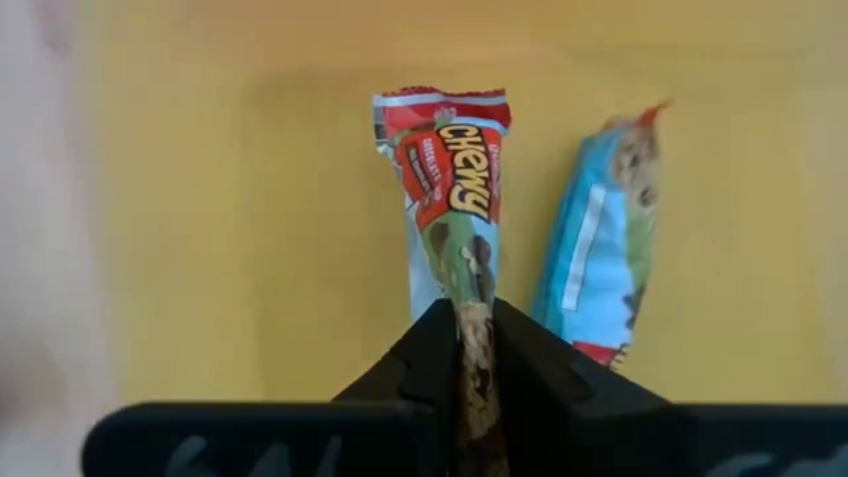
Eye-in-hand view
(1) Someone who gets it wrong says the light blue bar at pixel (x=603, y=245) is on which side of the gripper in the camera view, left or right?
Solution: left
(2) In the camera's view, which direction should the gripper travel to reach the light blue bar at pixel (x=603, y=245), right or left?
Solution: right
